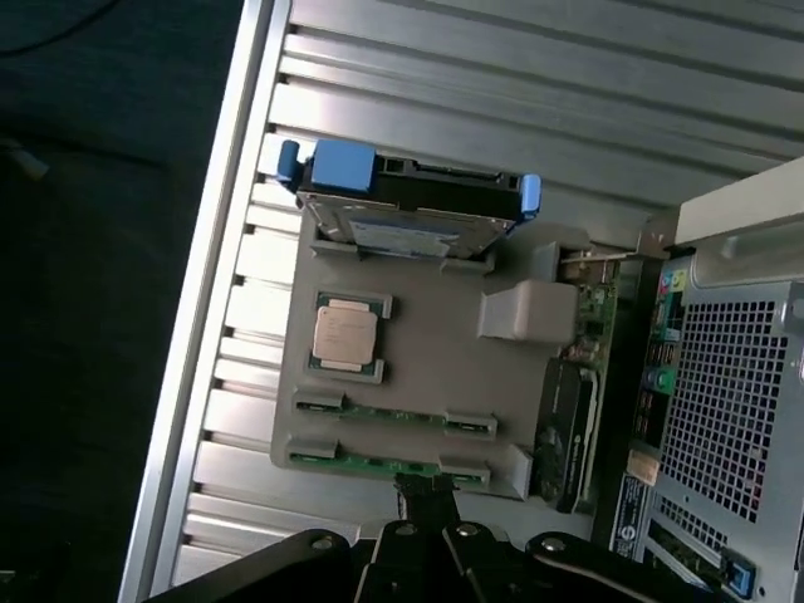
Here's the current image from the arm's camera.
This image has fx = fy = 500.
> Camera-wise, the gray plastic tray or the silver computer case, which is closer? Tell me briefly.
Looks like the silver computer case.
